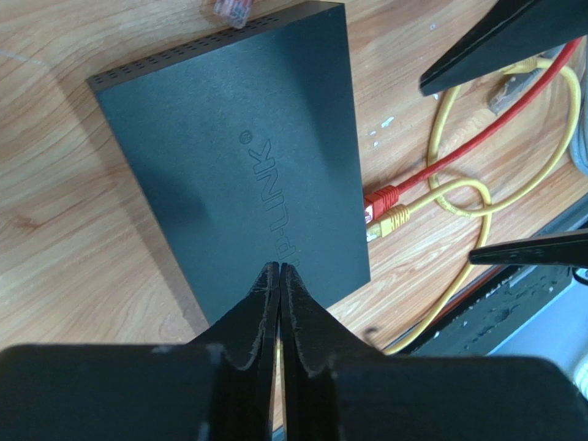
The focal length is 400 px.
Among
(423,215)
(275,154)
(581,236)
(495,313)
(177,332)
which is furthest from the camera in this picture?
(495,313)

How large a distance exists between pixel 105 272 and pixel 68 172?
0.168 feet

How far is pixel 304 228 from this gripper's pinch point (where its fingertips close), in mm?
54

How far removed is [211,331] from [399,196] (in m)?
0.209

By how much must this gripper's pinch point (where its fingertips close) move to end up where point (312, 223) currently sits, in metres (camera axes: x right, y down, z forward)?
(0.015, -0.019, 0.052)

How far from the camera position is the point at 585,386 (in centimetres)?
75.7

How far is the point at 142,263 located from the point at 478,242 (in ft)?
0.941

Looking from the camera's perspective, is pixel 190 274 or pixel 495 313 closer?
pixel 190 274

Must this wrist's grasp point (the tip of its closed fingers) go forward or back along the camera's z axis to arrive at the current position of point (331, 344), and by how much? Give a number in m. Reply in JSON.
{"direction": "back", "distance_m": 0.072}

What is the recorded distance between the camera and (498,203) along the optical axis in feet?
1.065

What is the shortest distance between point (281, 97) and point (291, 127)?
0.55 inches

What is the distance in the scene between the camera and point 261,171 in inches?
6.72

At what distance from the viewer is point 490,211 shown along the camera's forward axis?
1.057 feet

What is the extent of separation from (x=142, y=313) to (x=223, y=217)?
7.6 centimetres

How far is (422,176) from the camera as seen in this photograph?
254 millimetres

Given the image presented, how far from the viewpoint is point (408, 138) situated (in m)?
0.246

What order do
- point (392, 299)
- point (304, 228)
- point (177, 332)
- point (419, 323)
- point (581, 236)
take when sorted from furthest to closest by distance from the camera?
point (419, 323), point (392, 299), point (177, 332), point (304, 228), point (581, 236)

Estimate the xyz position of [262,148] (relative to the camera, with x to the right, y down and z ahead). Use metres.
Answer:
(-0.013, -0.030, 0.166)

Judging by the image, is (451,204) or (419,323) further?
(419,323)

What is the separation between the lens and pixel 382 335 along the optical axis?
345 mm

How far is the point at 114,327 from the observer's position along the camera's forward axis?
19.8 centimetres

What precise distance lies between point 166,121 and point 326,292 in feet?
0.446

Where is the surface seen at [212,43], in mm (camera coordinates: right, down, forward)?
(-30, -65, 144)

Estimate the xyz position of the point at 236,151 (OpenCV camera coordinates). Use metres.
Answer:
(-0.024, -0.028, 0.160)

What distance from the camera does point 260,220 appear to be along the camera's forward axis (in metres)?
0.183

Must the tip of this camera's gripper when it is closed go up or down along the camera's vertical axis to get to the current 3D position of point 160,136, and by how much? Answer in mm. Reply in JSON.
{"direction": "up", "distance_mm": 50}
